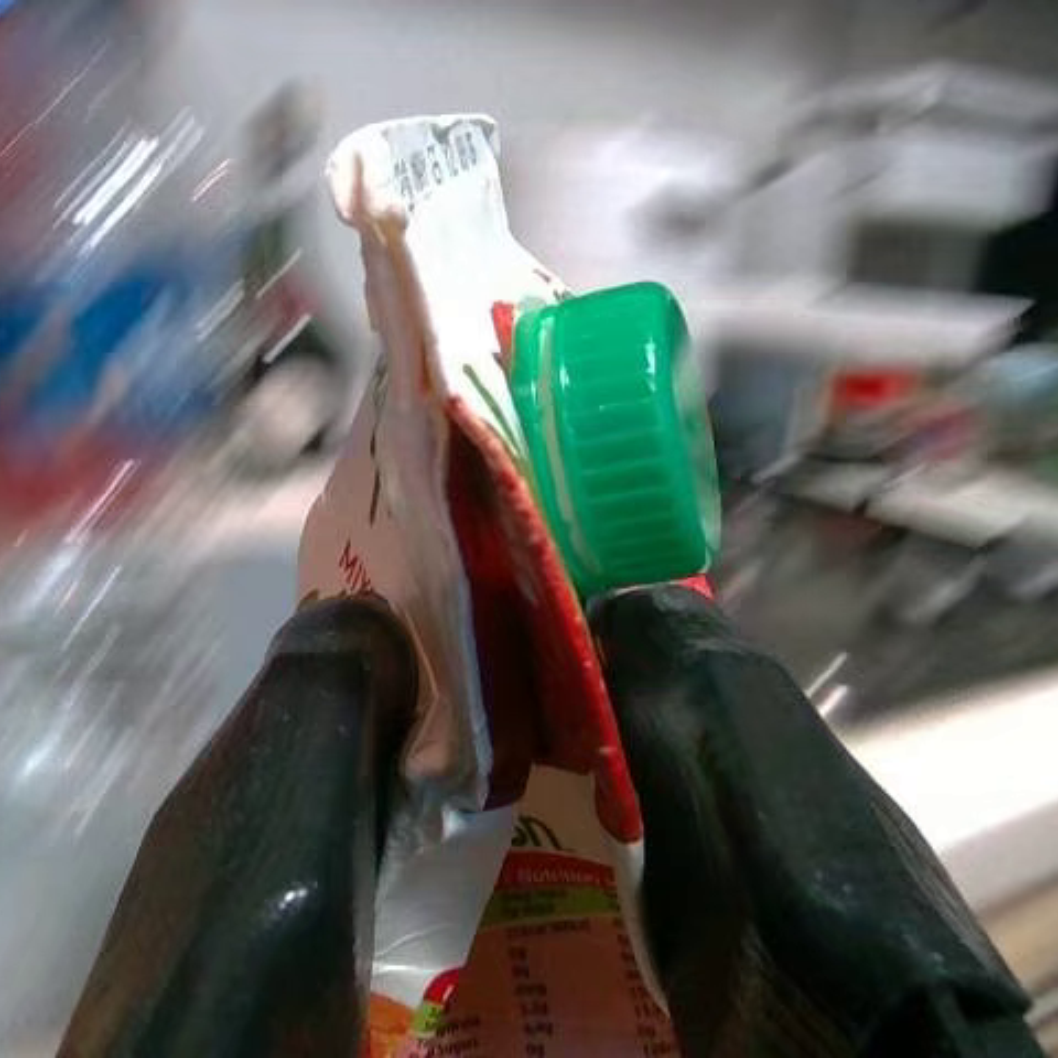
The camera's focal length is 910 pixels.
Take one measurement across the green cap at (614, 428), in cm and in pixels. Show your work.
Physical size ≈ 2.7 cm
Opposite edges: (586, 291), (647, 582)
Apparent size = √((647 − 586)² + (582 − 291)²) = 297 px
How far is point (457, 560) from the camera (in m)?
0.070
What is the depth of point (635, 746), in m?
0.068
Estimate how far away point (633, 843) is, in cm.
6.6
